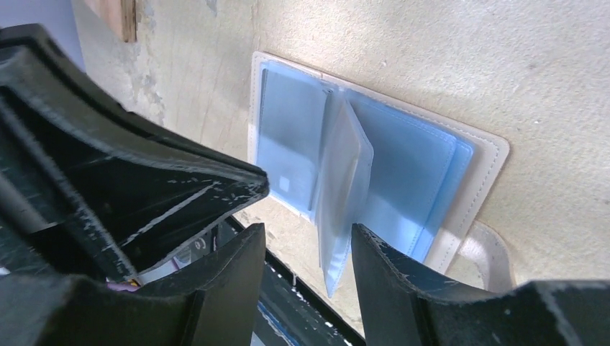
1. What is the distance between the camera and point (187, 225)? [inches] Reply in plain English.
6.4 inches, roughly.
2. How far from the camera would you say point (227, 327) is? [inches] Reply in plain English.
I'd estimate 3.2 inches.
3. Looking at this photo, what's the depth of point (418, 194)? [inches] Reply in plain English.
It's about 6.2 inches away.
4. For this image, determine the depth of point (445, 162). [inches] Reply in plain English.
Around 5.7 inches.
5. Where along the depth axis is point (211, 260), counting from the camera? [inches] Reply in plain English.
3.7 inches.
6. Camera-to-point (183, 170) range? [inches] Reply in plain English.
Its depth is about 5.4 inches.
